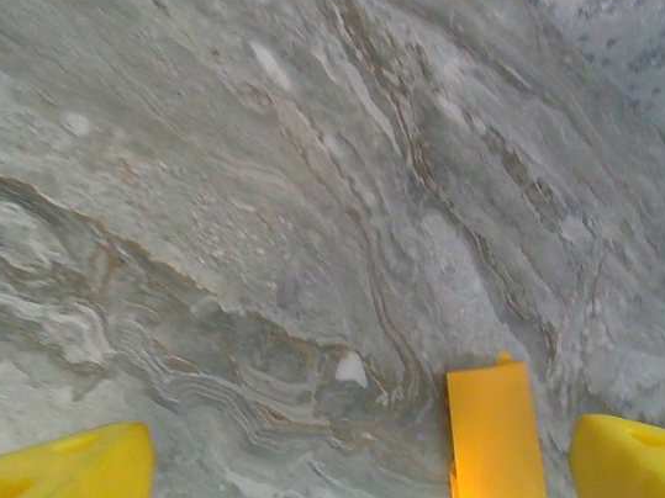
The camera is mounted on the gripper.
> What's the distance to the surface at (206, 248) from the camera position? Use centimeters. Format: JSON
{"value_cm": 23.6}
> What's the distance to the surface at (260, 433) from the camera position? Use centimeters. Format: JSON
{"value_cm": 22.9}
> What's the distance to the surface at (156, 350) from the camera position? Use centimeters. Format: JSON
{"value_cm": 21.2}
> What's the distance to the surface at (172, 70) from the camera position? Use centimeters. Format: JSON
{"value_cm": 24.8}
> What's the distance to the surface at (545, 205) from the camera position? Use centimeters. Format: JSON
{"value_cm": 42.1}
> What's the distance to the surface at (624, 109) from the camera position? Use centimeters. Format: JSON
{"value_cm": 57.7}
